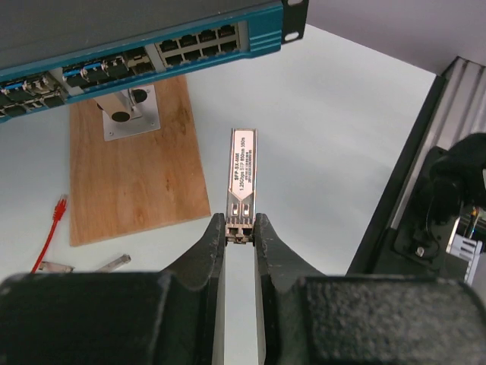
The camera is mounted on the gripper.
If the robot kept only the right half of the image, would the wooden board at pixel [139, 182] still be visible?
A. no B. yes
A. no
Would a gripper entering from the right border of the photo reach the wooden board at pixel [139, 182] sooner than one entering from the left border?
A. no B. yes
A. no
Judging sizes from this photo as if everything were the same distance away, would you underestimate or overestimate the size of the silver module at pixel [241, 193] relative to the port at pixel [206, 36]?
A. underestimate B. overestimate
B. overestimate
